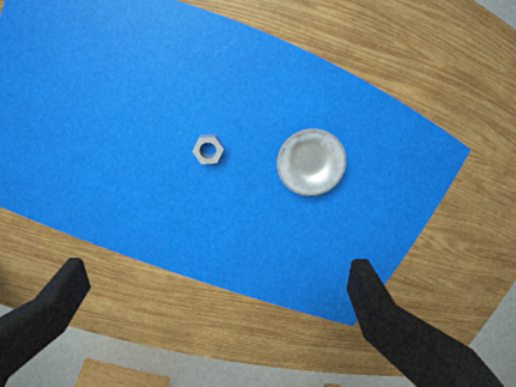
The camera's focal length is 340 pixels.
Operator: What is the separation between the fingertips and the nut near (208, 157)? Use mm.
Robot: 304 mm
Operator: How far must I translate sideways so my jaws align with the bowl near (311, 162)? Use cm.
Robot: Right: 8.6 cm
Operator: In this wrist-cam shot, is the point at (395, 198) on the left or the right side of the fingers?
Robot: Right
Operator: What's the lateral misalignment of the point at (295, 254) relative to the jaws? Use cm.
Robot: Right: 7.2 cm
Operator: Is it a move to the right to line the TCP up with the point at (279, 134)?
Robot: Yes
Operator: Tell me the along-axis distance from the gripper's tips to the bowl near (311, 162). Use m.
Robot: 0.309 m
